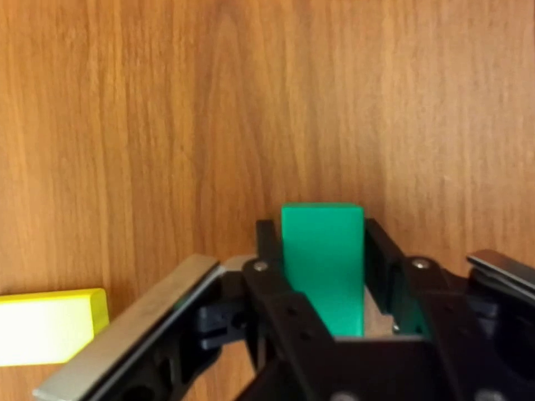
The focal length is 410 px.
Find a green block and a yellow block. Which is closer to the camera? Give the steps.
Green block: pixel (323, 226), depth ≈ 14.9 cm
Yellow block: pixel (28, 329), depth ≈ 17.4 cm
Depths: 14.9 < 17.4
Answer: green block
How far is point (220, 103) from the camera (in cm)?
17.9
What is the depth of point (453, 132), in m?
0.175
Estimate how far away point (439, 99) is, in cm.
17.5
